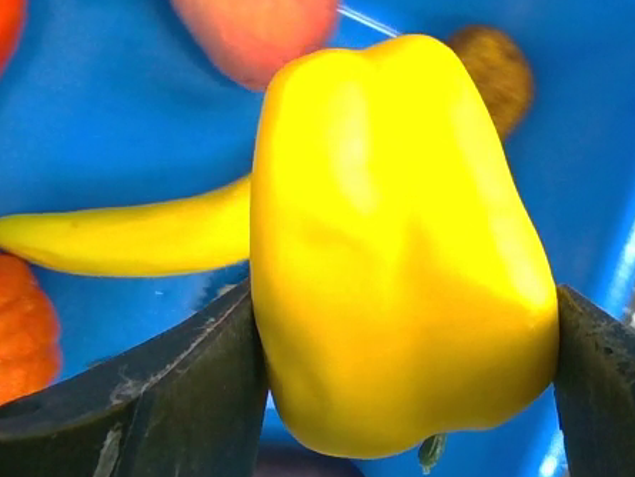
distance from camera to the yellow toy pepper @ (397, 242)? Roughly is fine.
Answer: 0.11m
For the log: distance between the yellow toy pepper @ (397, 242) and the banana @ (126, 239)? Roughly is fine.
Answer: 0.18m
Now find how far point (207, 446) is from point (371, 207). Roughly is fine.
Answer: 0.05m
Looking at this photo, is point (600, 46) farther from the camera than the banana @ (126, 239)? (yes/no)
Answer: No
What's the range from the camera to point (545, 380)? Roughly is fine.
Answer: 0.12m
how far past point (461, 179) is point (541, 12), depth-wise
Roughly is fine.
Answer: 0.12m
